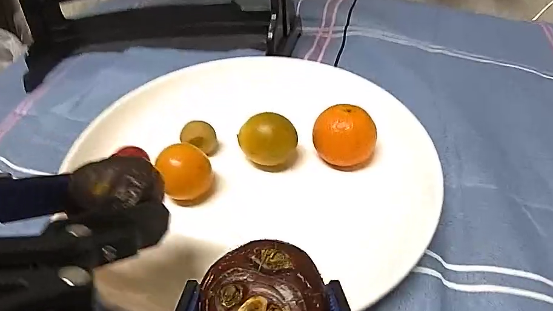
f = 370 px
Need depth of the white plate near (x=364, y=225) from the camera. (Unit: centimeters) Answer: 22.6
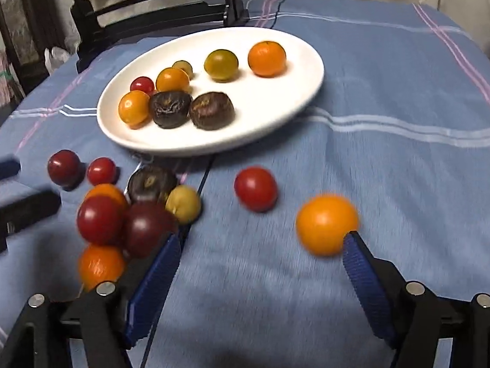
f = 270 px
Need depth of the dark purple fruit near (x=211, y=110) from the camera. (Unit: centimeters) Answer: 23.3
